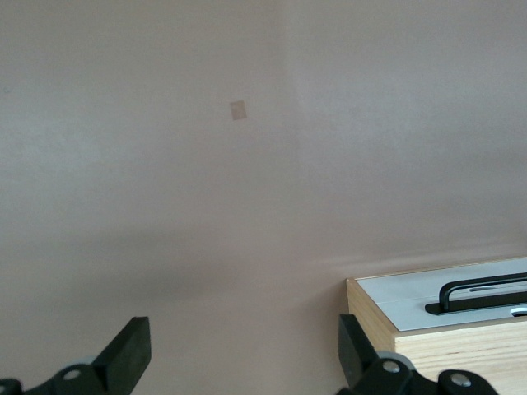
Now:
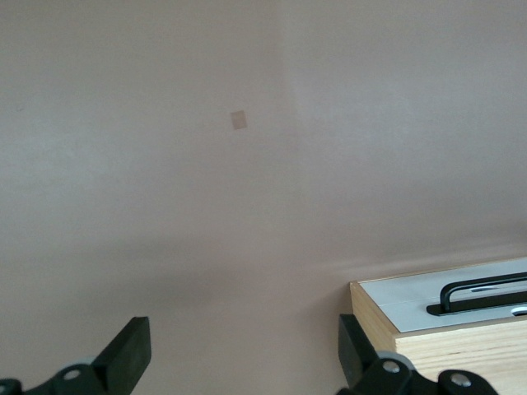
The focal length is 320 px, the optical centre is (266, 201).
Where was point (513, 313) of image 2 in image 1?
[512, 314]
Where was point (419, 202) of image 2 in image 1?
[419, 200]
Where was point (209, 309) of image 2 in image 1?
[203, 303]
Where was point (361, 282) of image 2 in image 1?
[357, 279]
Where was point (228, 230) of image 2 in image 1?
[224, 224]
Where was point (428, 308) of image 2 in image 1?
[427, 307]
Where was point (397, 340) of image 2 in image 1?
[396, 339]
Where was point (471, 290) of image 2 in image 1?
[469, 290]
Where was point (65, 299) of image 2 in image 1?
[54, 290]
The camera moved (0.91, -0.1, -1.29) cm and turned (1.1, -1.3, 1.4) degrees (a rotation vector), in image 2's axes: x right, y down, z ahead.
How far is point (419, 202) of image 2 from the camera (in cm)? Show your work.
In image 1: (419, 200)
Lens distortion: small
With the camera's turn undone = (419, 200) rotated by (-1.1, 1.3, -1.4) degrees = (428, 202)
Disparity in x = 428 - 419 = 9 px, too small to triangulate
Depth ≈ 56.9 cm
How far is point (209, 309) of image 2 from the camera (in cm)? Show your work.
In image 1: (203, 303)
Lens distortion: small
With the camera's turn undone = (203, 303) rotated by (-1.1, 1.3, -1.4) degrees = (213, 311)
Disparity in x = 213 - 209 = 4 px, too small to triangulate
Depth ≈ 58.4 cm
